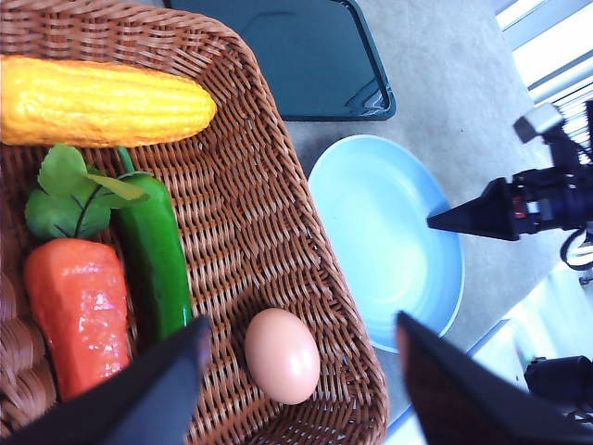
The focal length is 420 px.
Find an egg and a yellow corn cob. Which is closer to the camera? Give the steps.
Egg: at (281, 348), depth: about 25.5 cm
Yellow corn cob: at (75, 102), depth: about 21.0 cm
Comparison: 21.0 < 25.5
Answer: yellow corn cob
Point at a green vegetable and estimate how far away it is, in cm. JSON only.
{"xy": [146, 226], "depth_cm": 22.9}
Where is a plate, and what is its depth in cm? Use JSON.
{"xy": [375, 195], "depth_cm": 44.2}
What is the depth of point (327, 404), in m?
0.280
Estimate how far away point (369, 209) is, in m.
0.427
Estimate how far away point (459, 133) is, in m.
0.623
